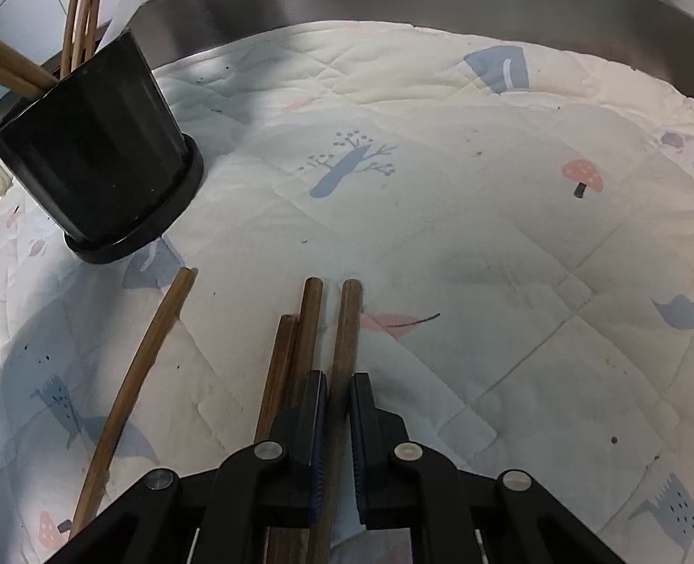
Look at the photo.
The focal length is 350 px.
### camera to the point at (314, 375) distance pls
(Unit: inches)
4.6 inches

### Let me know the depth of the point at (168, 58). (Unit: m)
0.230 metres

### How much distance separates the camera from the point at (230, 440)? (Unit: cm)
12.1 centimetres

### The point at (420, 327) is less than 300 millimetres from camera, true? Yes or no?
yes

